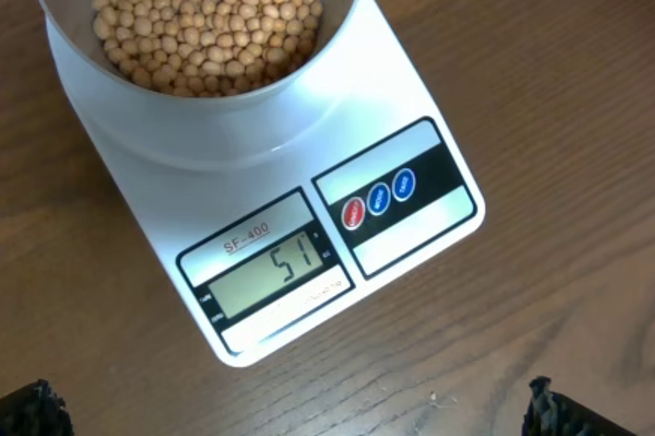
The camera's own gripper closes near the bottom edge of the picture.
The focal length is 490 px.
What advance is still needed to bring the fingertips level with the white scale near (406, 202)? 15.3 centimeters
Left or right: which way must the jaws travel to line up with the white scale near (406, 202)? right
